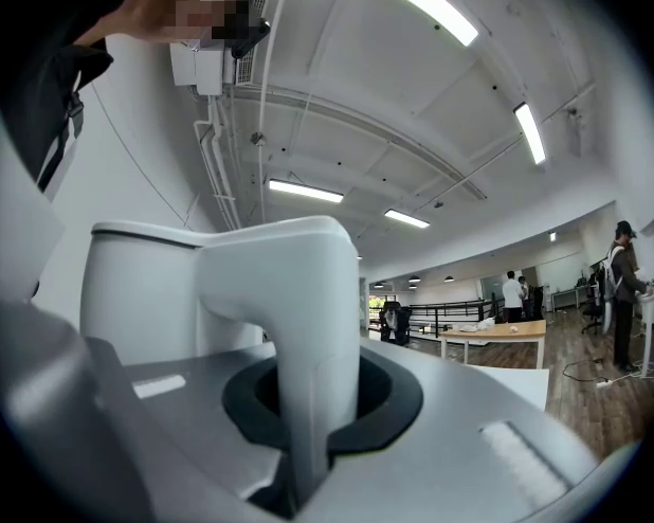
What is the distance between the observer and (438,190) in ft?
8.932

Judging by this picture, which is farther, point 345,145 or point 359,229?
point 359,229

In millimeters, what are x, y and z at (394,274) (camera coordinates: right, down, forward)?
(2235, 450, 5088)

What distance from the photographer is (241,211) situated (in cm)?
390.7

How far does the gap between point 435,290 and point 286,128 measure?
6183 mm

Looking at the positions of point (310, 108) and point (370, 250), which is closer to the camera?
point (310, 108)

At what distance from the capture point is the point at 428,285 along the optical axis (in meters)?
5.301

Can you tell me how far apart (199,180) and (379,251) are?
18.593 ft

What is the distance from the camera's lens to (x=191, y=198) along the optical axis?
1.827 metres

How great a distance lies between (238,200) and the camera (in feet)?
11.062

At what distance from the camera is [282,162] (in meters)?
2.416

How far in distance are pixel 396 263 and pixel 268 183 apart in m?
4.392

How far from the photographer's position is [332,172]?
2.643 meters

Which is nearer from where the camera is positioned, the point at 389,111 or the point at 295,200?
the point at 389,111

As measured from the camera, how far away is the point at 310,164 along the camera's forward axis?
2.482m

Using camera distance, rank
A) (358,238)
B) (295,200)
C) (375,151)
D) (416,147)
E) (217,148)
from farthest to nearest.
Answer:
(358,238) > (295,200) > (375,151) > (416,147) > (217,148)

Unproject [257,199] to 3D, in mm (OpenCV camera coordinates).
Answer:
(-1700, -1507, 3581)

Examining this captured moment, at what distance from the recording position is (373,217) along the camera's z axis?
419.2 centimetres

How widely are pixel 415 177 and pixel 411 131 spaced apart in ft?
3.646

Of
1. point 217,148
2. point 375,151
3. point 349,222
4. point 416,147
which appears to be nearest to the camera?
point 217,148

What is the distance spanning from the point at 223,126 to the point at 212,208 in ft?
6.207

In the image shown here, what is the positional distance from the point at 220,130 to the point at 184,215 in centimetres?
125.6

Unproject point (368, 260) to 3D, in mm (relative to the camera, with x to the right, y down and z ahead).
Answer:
(1727, -17, 6484)
